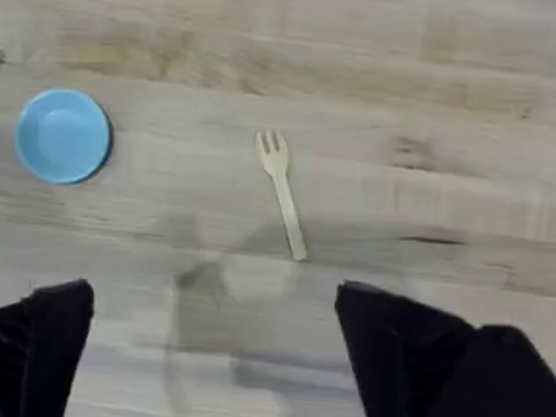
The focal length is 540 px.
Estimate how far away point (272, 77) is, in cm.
46.1
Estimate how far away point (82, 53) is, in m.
0.460
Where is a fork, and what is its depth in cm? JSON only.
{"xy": [272, 144], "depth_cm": 45.9}
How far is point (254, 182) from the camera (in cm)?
46.1
